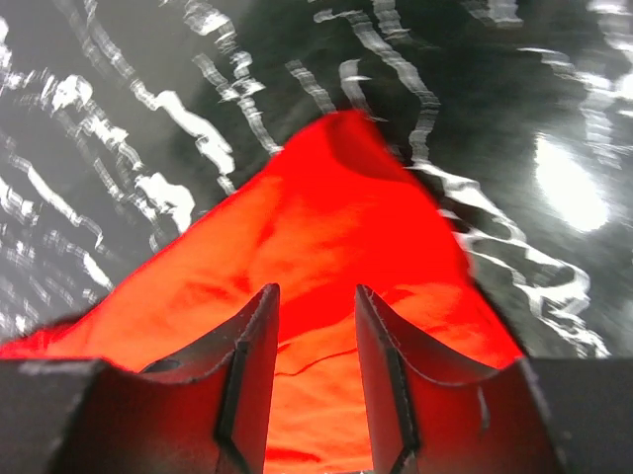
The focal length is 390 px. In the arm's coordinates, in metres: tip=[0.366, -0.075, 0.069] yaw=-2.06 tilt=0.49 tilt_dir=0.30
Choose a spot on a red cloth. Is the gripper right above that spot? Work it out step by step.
Red cloth: at (332, 217)
Spot straight below the gripper: (355, 229)
Gap right in the image ~ -0.010 m
Gap up in the image ~ 0.005 m
Image right, in the arm's axes = (cos(yaw), sin(yaw)) = (cos(-2.06), sin(-2.06)) = (-0.470, -0.883)
Image up, in the arm's axes = (-sin(yaw), cos(yaw)) = (0.883, -0.470)
Move = gap right * image right + gap up * image up = -0.010 * (-0.470, -0.883) + 0.005 * (0.883, -0.470) = (0.009, 0.006) m
New position = tip + move = (0.366, -0.075) + (0.009, 0.006) = (0.375, -0.069) m
Distance to move = sqrt(0.009**2 + 0.006**2) = 0.011 m
Lined up (within 0.02 m)? 0.011 < 0.02, so yes
